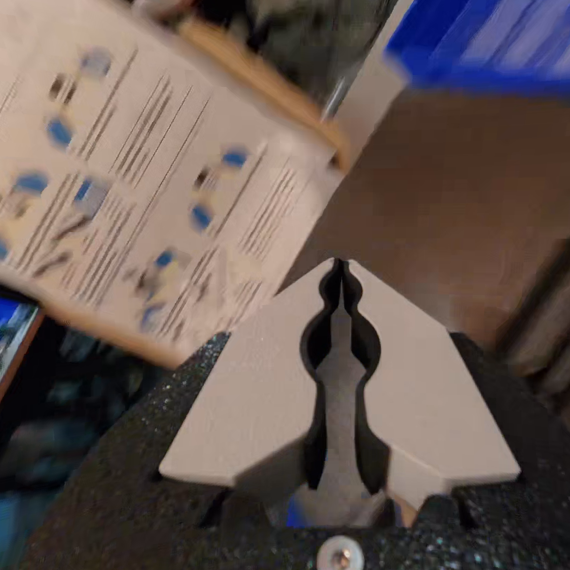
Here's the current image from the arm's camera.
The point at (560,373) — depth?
10.0 in.
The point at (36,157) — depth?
16.9 in.
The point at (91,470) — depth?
2.7 in.
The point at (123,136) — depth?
17.0 in.
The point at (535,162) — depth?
6.7 in.
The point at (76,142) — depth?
16.9 in.
